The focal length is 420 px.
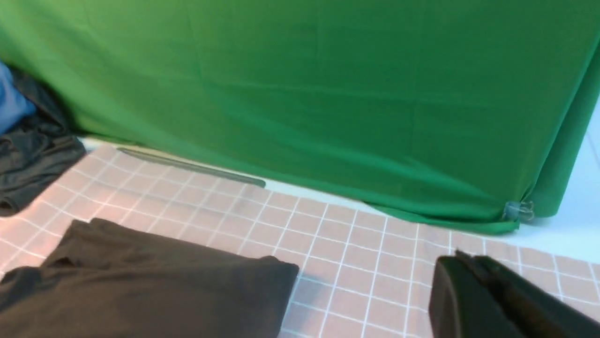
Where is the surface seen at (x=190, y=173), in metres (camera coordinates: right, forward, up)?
(-0.208, 0.746, 0.005)

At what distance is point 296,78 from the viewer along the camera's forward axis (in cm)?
62.2

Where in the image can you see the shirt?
[140, 282]

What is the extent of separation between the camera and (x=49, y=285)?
1.744ft

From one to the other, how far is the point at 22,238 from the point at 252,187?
0.343 metres

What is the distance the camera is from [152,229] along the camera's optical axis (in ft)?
2.102

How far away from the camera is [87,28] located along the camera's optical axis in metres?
0.688

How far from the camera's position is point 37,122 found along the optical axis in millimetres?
779

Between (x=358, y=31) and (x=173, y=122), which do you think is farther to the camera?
(x=173, y=122)

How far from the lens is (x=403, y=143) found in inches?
24.82

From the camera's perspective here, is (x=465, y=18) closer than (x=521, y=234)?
Yes

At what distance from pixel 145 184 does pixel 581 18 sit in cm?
65.5

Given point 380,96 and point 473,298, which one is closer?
point 473,298

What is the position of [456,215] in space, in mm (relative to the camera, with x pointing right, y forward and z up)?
(230, 663, -60)

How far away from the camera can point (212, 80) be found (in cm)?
67.0

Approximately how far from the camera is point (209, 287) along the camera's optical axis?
0.524m

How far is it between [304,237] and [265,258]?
0.091 m

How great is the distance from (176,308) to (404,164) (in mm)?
379
